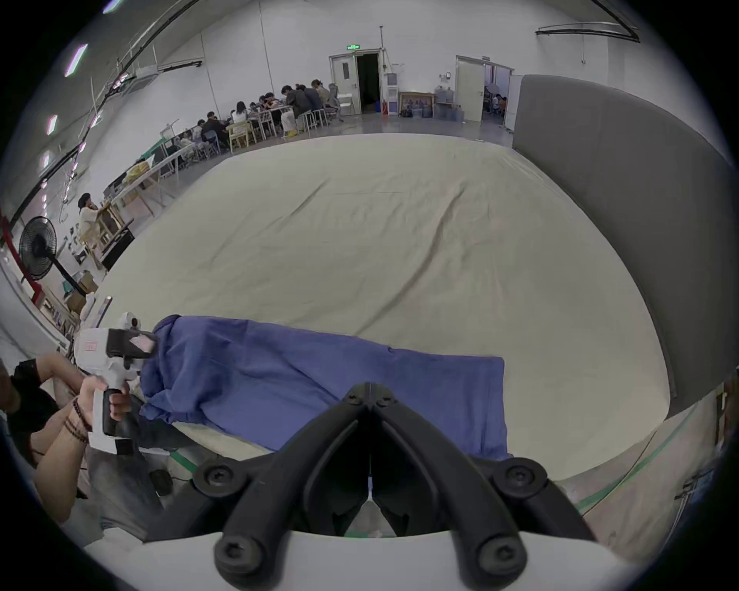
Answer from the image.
Please tell me the depth of the spot at 438,117 as seen from the camera. Measure in cm. Answer in JSON.
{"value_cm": 446.6}

The spot at 426,109 — depth? Measure in cm. Answer in JSON.
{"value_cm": 439.1}

Find the real distance, not the image one, between the spot at 199,243 and the spot at 356,177. Measure in cm. Answer in JSON.
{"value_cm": 50.6}

Taking depth into account, what's the distance between the spot at 455,393 and the spot at 438,117? Measure in cm. Answer in JSON.
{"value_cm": 677.5}

I'd like the distance from the camera to the spot at 243,148. Measure in cm. Answer in JSON.
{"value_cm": 396.4}

What's the camera's distance to the spot at 199,243? Measure in cm. Answer in JSON.
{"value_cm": 48.6}

